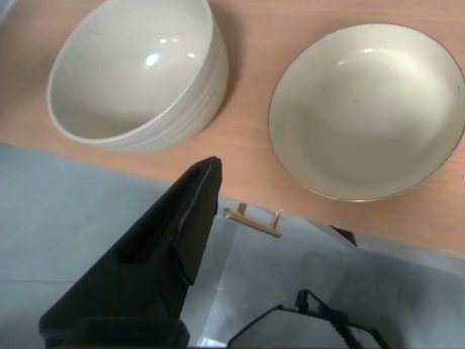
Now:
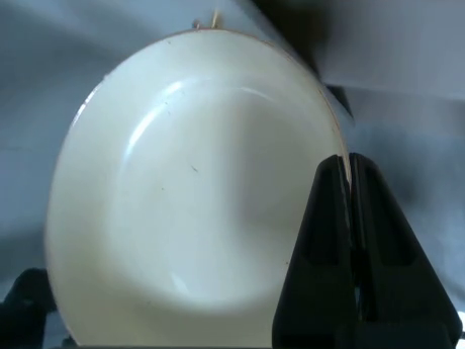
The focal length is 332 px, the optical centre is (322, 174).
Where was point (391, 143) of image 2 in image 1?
[396, 268]
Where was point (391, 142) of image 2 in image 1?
[396, 267]
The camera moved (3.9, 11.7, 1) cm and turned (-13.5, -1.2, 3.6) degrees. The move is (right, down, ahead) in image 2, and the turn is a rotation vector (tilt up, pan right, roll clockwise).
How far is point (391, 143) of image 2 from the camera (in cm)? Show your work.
In image 1: (396, 268)
Lens distortion: small
Corrected for the turn = (396, 268) rotated by (13.5, 1.2, -3.6) degrees = (404, 183)
Shift in y = 183 − 143 = 40 px
Pixels from centre = 183 − 174 = 9 px
Depth = (focal length × move down − pixels from centre × move ahead) ÷ shift = (332 × 11.7 − 9 × 1) ÷ 40 = (3884.4 − 9) ÷ 40 = 3875.4 ÷ 40 = 96.9 cm
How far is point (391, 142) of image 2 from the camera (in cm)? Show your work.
In image 1: (396, 267)
Lens distortion: small
Corrected for the turn = (396, 267) rotated by (13.5, 1.2, -3.6) degrees = (404, 182)
Shift in y = 182 − 142 = 40 px
Pixels from centre = 182 − 174 = 8 px
Depth = (focal length × move down − pixels from centre × move ahead) ÷ shift = (332 × 11.7 − 8 × 1) ÷ 40 = (3884.4 − 8) ÷ 40 = 3876.4 ÷ 40 = 96.9 cm
